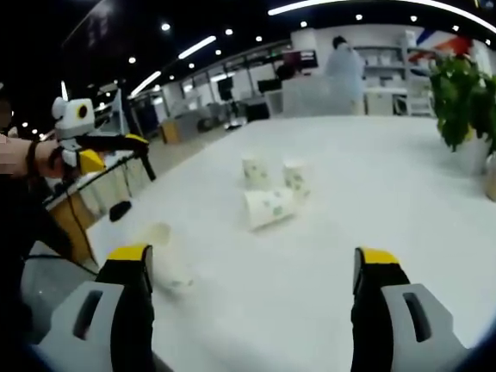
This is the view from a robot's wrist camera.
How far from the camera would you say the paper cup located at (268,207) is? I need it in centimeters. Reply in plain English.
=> Somewhere near 29.4 cm.
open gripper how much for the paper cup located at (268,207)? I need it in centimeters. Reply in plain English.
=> About 5.3 cm across.
